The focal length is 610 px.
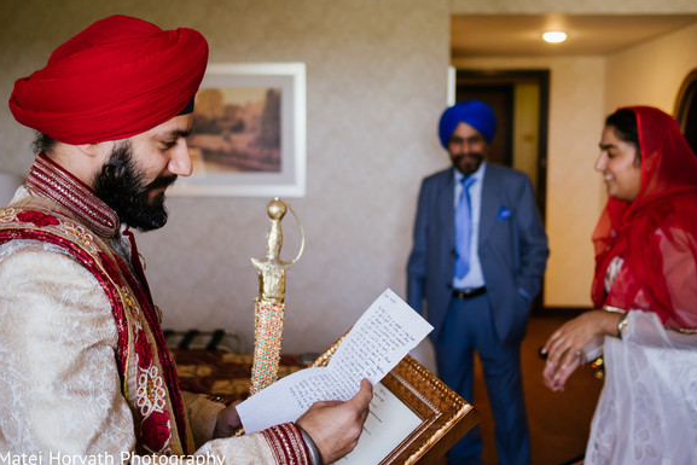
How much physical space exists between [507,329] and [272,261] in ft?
6.95

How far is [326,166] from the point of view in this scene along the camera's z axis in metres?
4.13

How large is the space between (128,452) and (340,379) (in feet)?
1.42

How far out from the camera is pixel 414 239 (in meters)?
3.56

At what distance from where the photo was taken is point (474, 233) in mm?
3346

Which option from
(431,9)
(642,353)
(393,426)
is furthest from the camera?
(431,9)

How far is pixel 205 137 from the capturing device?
4.16m

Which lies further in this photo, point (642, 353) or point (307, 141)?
point (307, 141)

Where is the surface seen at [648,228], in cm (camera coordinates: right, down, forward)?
(109, -1, 220)

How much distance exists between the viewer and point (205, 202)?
4.21 metres

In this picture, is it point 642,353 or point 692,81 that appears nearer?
point 642,353

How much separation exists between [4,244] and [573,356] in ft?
5.91

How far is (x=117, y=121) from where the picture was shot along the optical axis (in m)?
1.16

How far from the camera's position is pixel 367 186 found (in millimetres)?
4147

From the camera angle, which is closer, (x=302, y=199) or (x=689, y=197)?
(x=689, y=197)

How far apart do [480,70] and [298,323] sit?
384cm

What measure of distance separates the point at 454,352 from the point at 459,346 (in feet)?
0.15

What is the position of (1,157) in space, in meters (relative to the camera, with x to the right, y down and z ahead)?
(-2.40, -0.52, 4.19)

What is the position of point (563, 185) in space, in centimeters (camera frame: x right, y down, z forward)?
(240, -53, 678)

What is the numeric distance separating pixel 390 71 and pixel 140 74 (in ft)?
10.0

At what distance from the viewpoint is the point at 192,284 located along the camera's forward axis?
427cm

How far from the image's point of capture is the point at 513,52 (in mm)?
6237

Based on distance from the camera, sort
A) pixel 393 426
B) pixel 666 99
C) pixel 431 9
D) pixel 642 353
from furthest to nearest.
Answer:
pixel 666 99 > pixel 431 9 > pixel 642 353 > pixel 393 426
